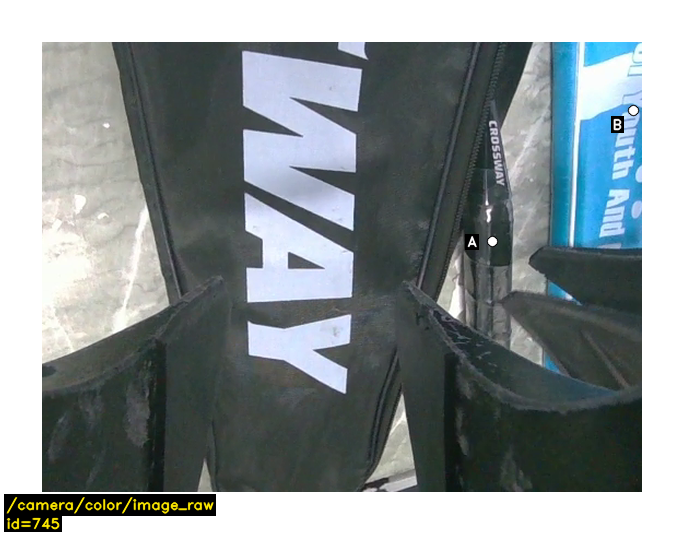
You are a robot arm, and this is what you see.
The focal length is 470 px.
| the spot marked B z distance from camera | 27 cm |
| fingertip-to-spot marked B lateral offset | right 18 cm |
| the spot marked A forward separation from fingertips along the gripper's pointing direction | 7 cm |
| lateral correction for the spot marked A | right |
